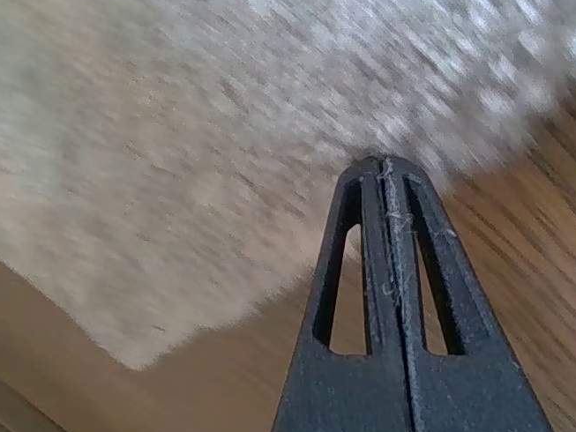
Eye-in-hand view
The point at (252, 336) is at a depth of 24.8 cm.
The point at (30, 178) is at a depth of 21.8 cm.
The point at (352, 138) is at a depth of 12.3 cm.
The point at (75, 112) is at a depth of 17.3 cm.
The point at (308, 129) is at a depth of 12.8 cm.
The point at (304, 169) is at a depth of 13.8 cm.
